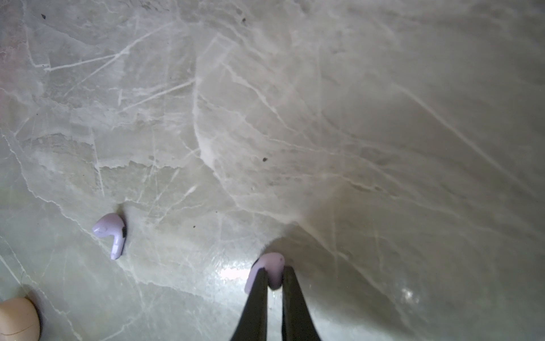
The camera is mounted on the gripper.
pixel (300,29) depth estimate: 3.9 inches
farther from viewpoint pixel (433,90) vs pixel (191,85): pixel (191,85)
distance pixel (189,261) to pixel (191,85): 4.2 inches
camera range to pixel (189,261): 5.0 inches
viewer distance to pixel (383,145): 3.6 inches
